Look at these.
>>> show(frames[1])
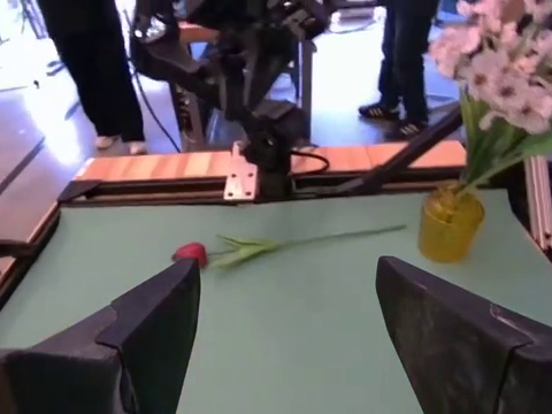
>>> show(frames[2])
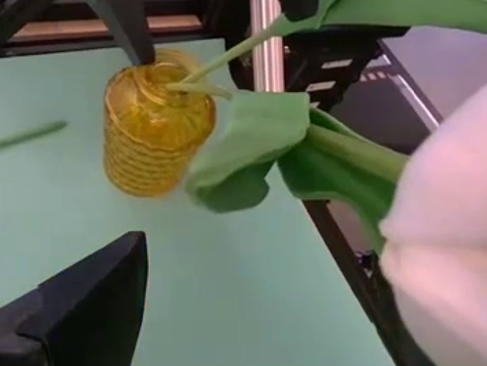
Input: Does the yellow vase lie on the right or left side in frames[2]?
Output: left
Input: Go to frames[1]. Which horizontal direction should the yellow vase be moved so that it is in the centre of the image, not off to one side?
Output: left
